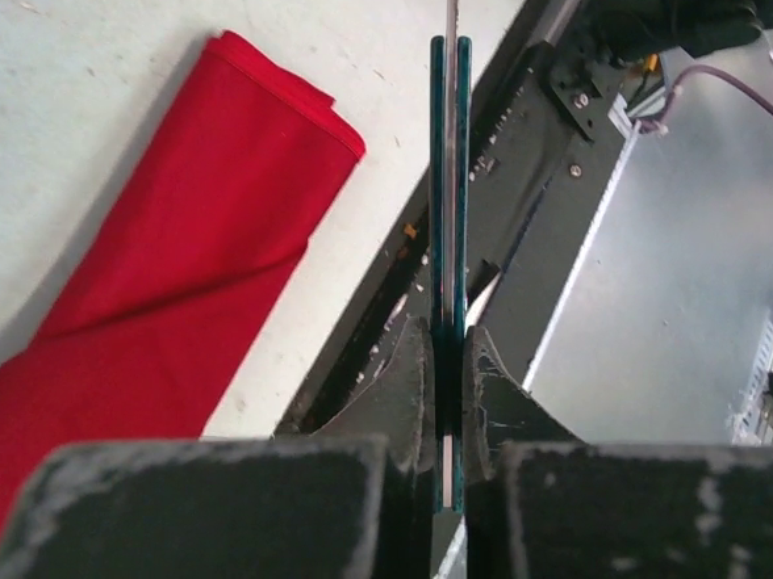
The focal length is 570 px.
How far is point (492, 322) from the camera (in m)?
0.384
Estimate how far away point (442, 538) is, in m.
0.069
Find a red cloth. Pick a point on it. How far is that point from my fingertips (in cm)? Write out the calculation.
Where the fingertips would meet: at (455, 333), depth ≈ 14.9 cm
Red cloth: at (124, 369), depth ≈ 22.3 cm
Ahead = object depth − fingertip depth = 22.3 − 14.9 = 7.4 cm
Right of the fingertips ≈ -13.3 cm
Down from the fingertips ≈ 2.3 cm
Distance = √(ahead² + right² + down²) = √(7.4² + (-13.3)² + 2.3²) = 15.4 cm
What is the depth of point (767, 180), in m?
0.688
